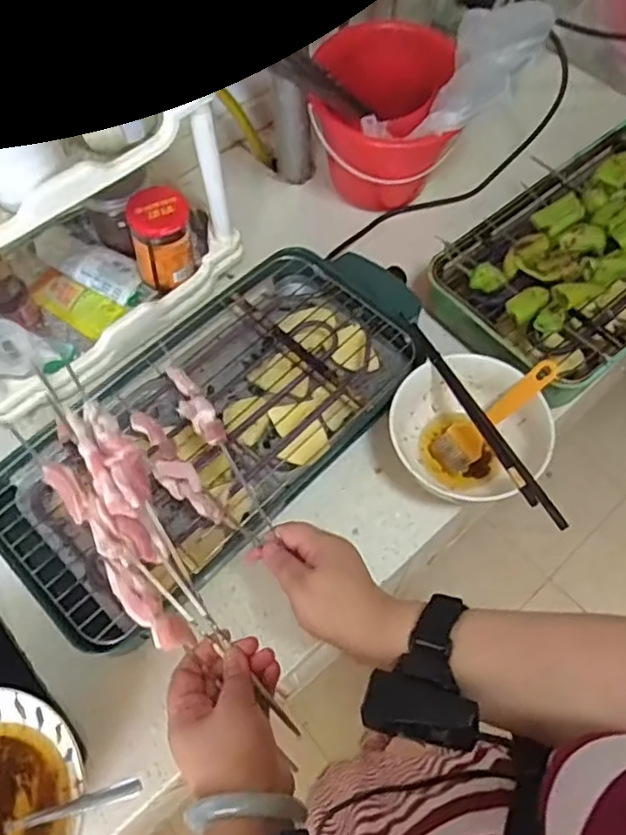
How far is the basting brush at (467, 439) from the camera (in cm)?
63.4
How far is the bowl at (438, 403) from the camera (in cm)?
62.7
